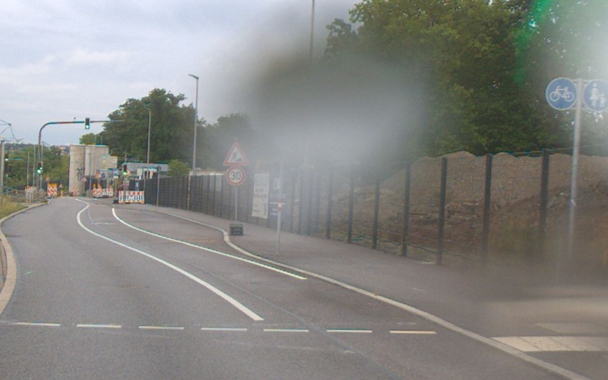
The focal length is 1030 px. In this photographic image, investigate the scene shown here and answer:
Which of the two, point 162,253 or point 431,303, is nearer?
point 431,303

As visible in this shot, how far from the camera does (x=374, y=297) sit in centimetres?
1431

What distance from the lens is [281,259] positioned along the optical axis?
2112cm

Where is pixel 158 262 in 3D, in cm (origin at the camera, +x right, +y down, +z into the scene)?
(-292, 139, 2047)

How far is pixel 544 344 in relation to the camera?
33.6 ft

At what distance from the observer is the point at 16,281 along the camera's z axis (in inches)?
622

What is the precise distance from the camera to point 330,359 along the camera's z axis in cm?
940

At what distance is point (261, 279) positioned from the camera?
55.6ft

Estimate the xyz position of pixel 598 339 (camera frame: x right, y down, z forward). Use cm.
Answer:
(294, 143, 1058)

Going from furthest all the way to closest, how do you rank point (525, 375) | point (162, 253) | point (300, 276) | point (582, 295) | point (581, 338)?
1. point (162, 253)
2. point (300, 276)
3. point (582, 295)
4. point (581, 338)
5. point (525, 375)

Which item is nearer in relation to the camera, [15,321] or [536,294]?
[15,321]

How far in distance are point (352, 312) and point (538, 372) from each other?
3968 millimetres

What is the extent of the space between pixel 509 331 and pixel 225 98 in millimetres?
22388

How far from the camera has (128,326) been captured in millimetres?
11126

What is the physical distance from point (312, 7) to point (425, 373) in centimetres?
2739

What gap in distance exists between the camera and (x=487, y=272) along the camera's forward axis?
1875cm

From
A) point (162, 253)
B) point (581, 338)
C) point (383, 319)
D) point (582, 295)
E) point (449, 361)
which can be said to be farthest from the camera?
point (162, 253)

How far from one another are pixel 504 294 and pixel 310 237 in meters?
15.2

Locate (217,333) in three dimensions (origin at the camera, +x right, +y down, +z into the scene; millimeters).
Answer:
(-911, 1437, 10773)

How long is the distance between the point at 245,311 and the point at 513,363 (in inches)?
170

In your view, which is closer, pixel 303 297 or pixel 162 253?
pixel 303 297

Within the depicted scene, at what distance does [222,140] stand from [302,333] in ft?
72.8

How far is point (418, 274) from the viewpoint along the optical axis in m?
18.0
